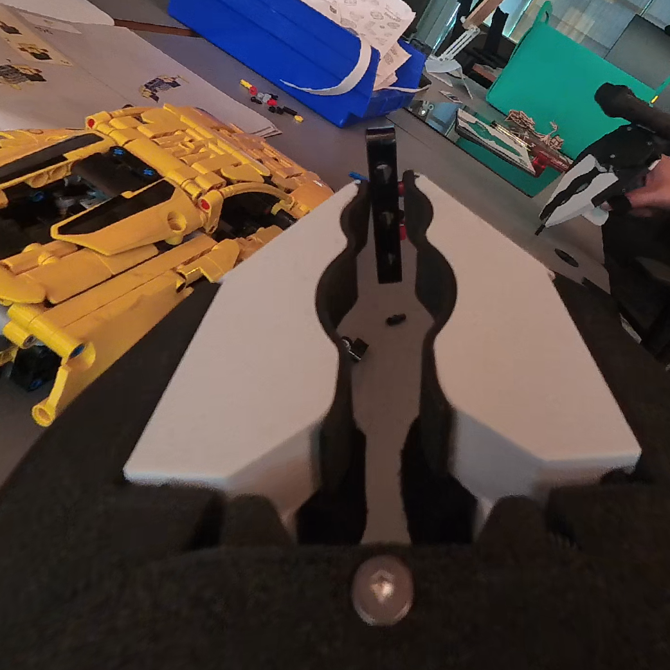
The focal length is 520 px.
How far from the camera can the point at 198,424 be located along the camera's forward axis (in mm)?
76

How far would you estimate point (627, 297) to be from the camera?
2.475 ft

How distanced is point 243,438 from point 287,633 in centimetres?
2.5

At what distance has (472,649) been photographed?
0.051 m

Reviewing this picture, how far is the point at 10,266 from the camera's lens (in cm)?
17.6

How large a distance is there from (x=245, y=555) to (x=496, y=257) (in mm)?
66

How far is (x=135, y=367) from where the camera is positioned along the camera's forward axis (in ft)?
0.277

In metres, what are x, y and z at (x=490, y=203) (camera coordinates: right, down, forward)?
(0.209, -0.179, 0.644)

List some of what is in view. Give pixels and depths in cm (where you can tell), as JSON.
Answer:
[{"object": "yellow lego car", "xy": [45, 227]}, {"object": "thin black lego beam", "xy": [382, 154], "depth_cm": 13.4}, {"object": "blue bin", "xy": [272, 34], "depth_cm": 55.0}]

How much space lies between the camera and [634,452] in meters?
0.067

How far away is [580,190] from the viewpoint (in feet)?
1.903

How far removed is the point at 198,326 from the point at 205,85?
47.9 centimetres

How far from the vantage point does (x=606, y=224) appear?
124.6 cm

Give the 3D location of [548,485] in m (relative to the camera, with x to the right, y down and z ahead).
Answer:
(0.027, 0.017, 0.066)
